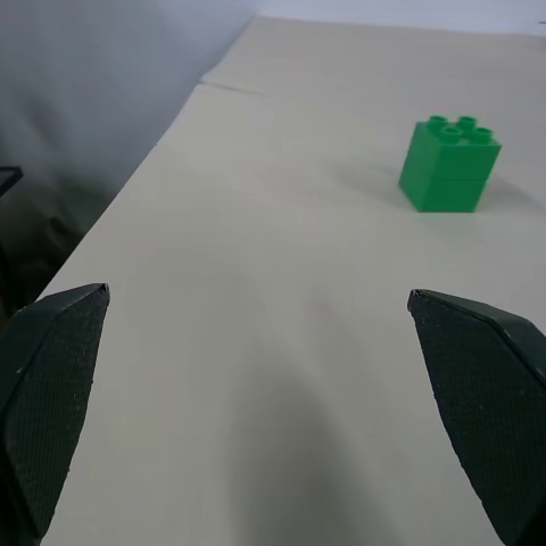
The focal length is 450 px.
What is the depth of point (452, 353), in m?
0.085
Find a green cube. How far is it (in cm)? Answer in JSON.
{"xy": [449, 167], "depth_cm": 23.2}
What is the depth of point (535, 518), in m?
0.063
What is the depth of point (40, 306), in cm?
7.9
